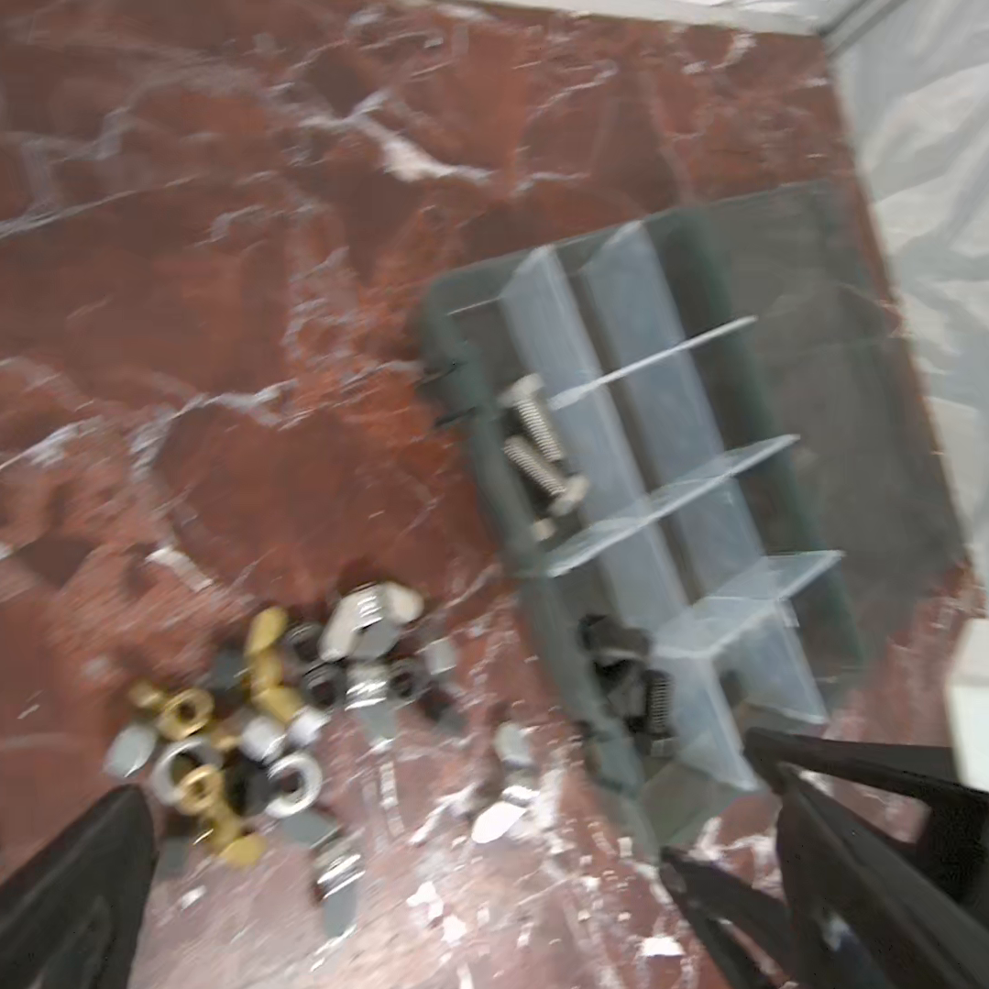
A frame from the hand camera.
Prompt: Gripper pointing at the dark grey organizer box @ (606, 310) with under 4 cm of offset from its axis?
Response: no

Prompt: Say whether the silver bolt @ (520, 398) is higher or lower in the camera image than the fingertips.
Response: higher

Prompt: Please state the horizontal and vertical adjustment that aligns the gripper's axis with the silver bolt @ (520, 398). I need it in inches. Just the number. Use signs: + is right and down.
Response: 1.1, 1.3

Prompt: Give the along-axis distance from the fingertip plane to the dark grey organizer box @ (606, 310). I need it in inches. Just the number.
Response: 13.0

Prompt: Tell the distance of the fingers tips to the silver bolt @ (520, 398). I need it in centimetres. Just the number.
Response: 26.7

